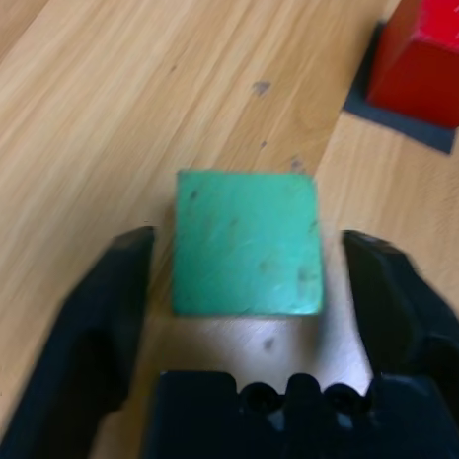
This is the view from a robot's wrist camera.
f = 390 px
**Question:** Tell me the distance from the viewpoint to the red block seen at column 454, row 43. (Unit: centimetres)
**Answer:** Maybe 12.6 cm.

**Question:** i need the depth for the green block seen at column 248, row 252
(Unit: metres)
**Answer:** Roughly 0.104 m from the viewpoint.

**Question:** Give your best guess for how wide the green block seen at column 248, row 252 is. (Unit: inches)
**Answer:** Somewhere near 1.5 in.

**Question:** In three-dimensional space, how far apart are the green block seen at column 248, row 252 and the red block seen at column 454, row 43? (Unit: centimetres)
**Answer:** About 9.9 cm apart.

